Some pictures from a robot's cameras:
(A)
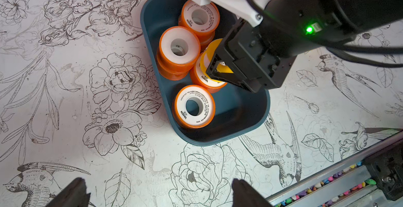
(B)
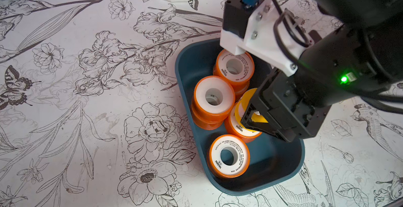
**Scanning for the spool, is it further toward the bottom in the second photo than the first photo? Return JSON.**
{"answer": "yes"}

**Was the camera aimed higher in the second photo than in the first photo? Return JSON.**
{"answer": "yes"}

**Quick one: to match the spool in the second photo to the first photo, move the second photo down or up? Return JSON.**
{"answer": "up"}

